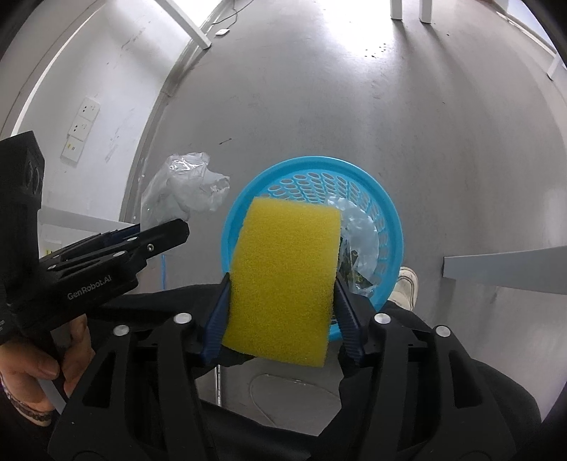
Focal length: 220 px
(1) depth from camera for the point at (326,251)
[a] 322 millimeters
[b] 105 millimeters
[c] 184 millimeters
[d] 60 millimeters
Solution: b
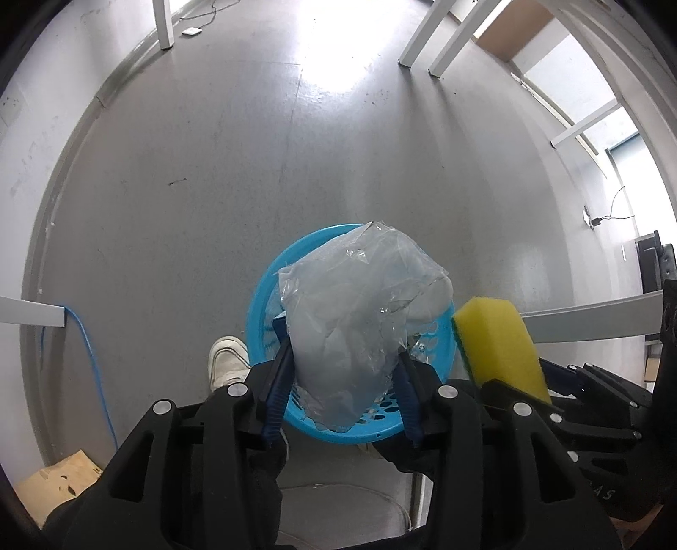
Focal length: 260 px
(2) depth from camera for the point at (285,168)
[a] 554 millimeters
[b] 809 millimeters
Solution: a
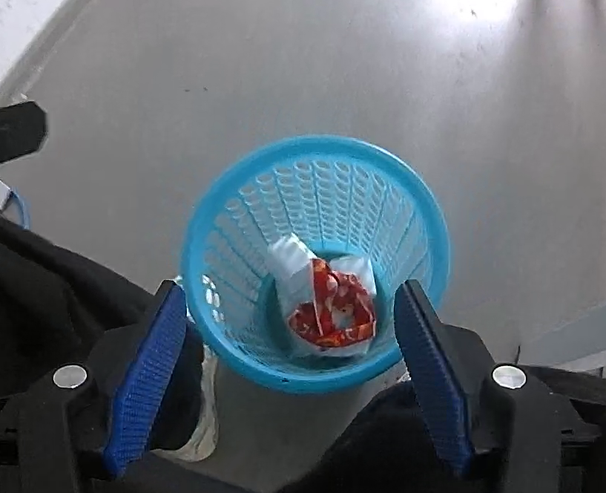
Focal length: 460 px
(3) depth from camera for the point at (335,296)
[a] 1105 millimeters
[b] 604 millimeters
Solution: b
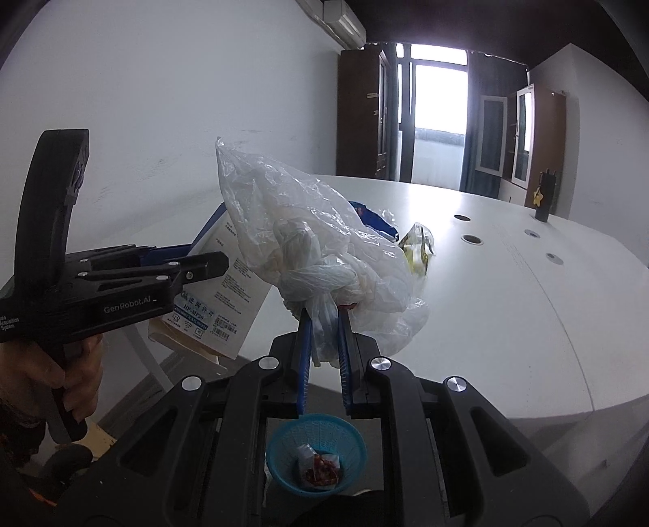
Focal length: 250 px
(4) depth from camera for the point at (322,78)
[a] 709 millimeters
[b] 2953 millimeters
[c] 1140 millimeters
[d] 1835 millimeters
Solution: d
